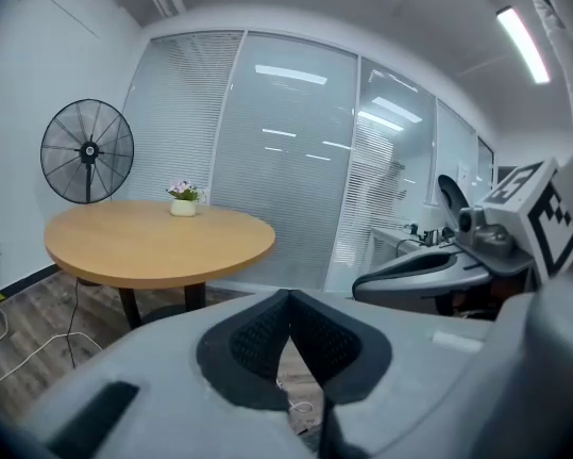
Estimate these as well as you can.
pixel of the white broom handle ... no white broom handle in this image
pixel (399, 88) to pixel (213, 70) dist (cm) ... 182
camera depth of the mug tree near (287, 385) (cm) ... mug tree not found
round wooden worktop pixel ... (159, 245)
